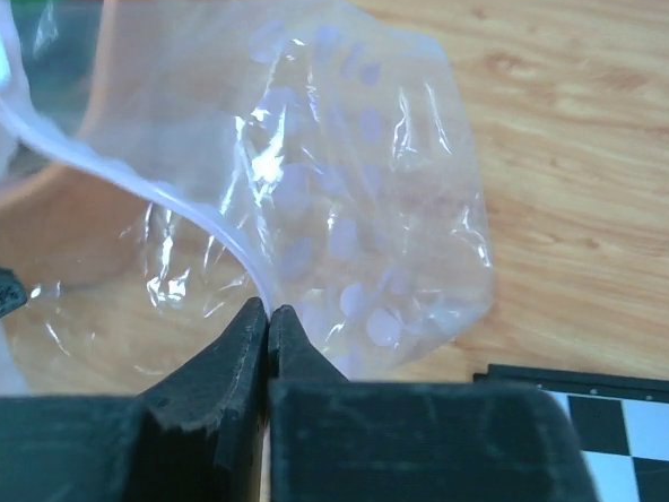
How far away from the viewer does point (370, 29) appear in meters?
0.525

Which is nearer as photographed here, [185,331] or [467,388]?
[467,388]

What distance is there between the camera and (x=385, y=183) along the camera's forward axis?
1.450 ft

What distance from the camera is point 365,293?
398 mm

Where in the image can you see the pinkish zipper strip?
[97,154]

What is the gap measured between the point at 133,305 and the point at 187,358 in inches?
2.60

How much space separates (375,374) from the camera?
1.223 feet

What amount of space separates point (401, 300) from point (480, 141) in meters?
0.180

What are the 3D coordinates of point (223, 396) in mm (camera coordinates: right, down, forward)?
(-18, 23, 76)

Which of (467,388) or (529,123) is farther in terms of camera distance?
(529,123)

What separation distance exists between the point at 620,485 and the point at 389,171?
286mm

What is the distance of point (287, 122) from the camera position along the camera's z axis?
46.5 cm

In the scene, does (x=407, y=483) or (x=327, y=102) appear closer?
(x=407, y=483)

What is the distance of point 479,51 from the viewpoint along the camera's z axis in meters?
0.520

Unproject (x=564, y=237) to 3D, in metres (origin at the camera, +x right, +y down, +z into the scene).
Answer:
(0.195, -0.011, 0.432)

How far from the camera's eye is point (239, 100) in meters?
0.459

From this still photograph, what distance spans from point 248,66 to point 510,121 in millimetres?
261

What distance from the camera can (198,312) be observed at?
39.0cm
